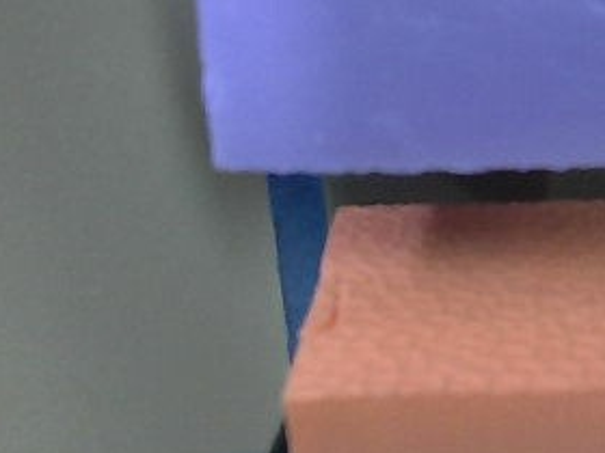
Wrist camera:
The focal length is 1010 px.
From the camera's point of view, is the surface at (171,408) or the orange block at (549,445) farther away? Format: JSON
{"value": "surface at (171,408)"}
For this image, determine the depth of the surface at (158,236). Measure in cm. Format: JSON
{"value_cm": 19.2}
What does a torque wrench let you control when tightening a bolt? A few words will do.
How tightly it's turned.
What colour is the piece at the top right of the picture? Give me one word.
Purple.
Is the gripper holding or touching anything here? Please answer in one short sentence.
I can't tell for sure, because no clear grip on anything is visible in this close-up.
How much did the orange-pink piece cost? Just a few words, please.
Can't tell from the photo.
